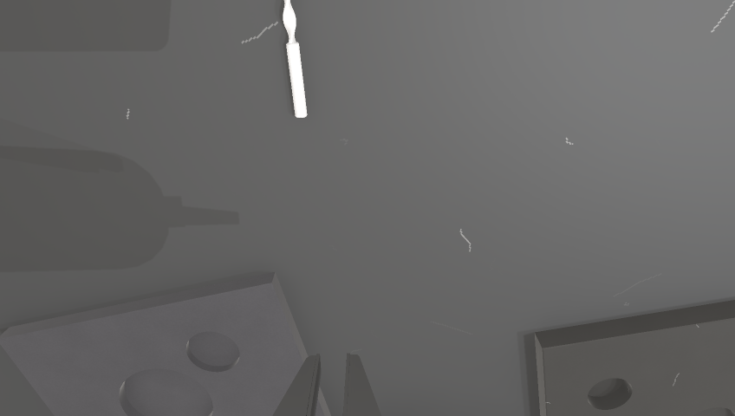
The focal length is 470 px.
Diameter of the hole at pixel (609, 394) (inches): 0.9
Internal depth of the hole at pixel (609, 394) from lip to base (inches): 0.3
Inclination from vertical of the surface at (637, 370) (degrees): 90
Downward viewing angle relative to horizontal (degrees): 64
